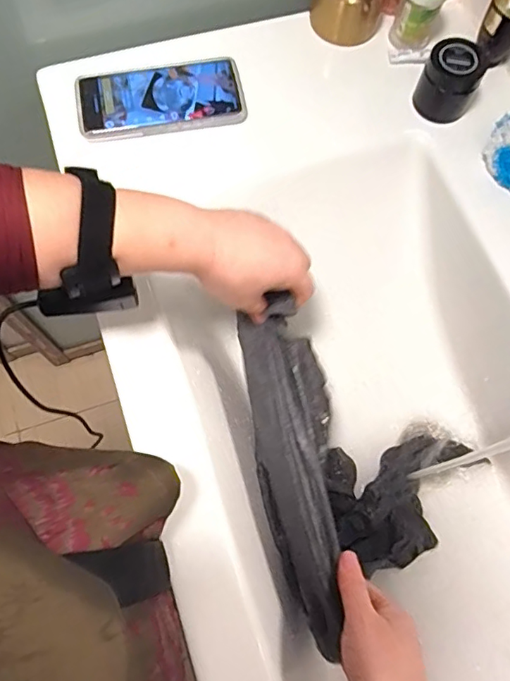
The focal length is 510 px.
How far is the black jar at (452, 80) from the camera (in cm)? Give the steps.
Edges: (466, 39), (432, 122)
Actual size across the view ≈ 9.5 cm
Size in pixels = √((466 - 432)² + (122 - 39)²) = 90 px
Depth = focal length × actual size / size in pixels = 510 × 9.5 / 90 = 53.8 cm
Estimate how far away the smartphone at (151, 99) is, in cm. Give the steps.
Edges: (78, 112), (242, 89)
Actual size across the view ≈ 17.2 cm
Size in pixels = √((242 - 78)² + (112 - 89)²) = 166 px
Depth = focal length × actual size / size in pixels = 510 × 17.2 / 166 = 52.8 cm
